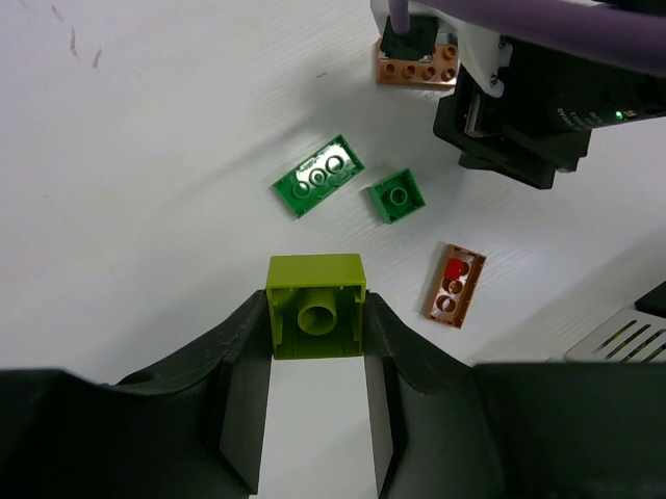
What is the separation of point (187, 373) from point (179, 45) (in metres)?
0.282

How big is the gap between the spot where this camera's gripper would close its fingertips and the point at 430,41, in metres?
0.125

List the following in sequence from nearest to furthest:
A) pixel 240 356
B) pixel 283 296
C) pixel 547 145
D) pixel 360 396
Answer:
pixel 240 356
pixel 283 296
pixel 547 145
pixel 360 396

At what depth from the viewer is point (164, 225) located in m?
0.297

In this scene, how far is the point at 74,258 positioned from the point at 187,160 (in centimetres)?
10.6

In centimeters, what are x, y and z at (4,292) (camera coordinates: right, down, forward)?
(-23.2, 3.0, 28.2)

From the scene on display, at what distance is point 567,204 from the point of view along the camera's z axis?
13.91 inches

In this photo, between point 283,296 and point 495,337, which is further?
point 495,337

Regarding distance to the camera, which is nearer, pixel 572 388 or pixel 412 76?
pixel 572 388

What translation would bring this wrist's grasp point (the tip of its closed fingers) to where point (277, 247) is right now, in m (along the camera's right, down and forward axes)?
(-0.039, -0.020, 0.163)

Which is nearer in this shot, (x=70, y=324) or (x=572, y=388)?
(x=572, y=388)

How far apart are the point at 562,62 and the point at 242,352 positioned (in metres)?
0.192

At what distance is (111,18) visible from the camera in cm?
27.7

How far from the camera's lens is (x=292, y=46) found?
300 mm

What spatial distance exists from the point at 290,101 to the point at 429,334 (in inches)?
8.55

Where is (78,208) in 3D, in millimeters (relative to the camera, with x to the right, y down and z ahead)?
(-182, -29, 285)

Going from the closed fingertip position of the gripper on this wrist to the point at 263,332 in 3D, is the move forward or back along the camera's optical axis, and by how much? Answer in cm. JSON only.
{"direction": "back", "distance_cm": 2.8}

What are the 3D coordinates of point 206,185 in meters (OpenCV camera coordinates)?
(-0.096, -0.047, 0.299)

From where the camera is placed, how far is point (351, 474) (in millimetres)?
344

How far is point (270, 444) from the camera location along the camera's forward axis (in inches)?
12.93

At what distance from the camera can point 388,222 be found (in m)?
0.305

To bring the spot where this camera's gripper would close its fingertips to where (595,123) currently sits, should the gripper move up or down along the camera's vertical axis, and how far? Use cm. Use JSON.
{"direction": "up", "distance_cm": 7.9}

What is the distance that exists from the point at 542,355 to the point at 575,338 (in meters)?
0.036

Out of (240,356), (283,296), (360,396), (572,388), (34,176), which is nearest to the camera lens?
(572,388)

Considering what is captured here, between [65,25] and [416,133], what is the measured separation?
0.259 meters

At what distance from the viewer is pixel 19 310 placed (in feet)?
0.935

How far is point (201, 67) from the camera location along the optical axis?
0.952 feet
